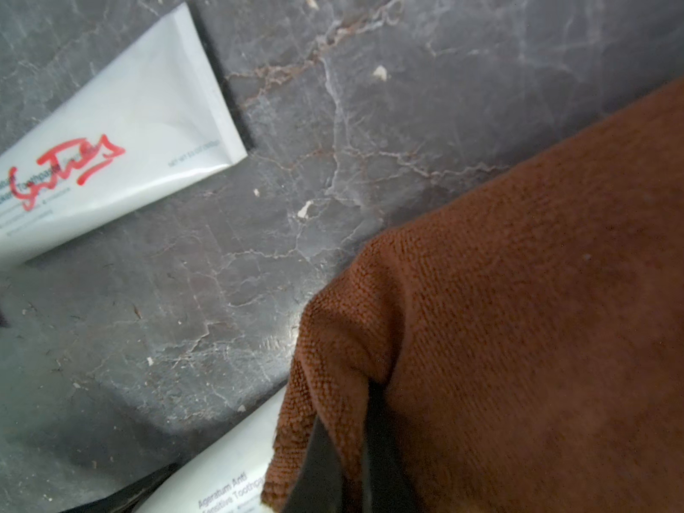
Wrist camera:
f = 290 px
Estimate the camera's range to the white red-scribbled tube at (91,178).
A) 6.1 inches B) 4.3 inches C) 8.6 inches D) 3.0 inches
B
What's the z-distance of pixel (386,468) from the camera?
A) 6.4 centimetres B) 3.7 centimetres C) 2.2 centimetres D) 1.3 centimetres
A
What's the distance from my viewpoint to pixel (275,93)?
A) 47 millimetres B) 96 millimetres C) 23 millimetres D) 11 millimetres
B
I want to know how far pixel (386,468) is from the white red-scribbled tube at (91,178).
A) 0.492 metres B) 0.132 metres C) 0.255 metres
B
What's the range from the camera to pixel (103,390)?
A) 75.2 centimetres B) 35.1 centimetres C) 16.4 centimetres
C
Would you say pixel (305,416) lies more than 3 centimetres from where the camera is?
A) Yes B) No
A
